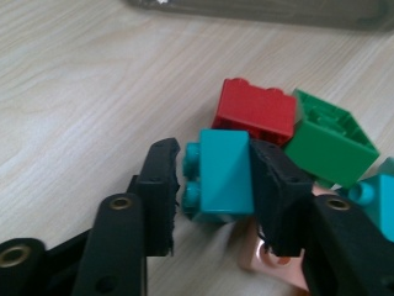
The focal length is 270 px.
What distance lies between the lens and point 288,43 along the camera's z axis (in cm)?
16.5

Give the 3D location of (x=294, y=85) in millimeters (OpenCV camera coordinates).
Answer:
(56, -36, 154)

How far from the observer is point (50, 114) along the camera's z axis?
0.423ft

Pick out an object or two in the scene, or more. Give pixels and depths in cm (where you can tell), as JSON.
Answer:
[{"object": "peach brick", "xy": [272, 261]}, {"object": "red brick", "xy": [256, 111], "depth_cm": 10.8}, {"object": "teal brick", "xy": [219, 177], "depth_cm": 8.6}, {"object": "green brick", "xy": [328, 140], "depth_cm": 10.4}]

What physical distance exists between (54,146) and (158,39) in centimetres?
8.2

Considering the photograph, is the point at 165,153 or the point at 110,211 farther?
the point at 165,153

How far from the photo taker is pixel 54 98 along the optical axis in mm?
132

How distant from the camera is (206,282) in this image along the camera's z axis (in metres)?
0.111

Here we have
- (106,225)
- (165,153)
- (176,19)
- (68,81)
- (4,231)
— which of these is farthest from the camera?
(176,19)

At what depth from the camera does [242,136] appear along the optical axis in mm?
100

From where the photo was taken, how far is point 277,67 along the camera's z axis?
0.158m

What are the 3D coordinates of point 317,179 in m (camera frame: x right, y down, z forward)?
(0.052, 0.013, 0.116)

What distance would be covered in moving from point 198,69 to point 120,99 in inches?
1.84

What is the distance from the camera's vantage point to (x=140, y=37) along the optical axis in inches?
6.01

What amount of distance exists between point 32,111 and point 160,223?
0.098 meters

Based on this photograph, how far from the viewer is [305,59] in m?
0.162

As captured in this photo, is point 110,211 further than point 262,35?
No

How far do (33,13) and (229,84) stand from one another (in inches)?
4.92
